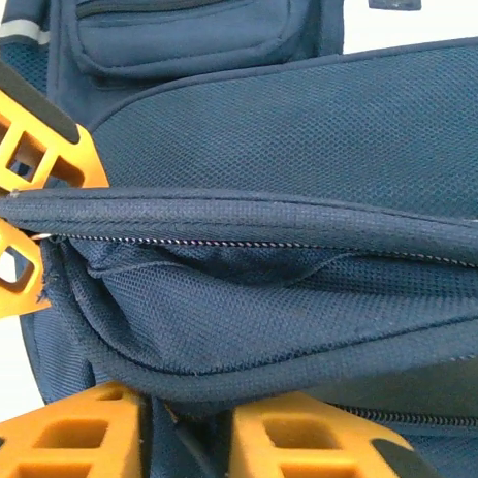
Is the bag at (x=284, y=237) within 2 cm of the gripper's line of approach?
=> no
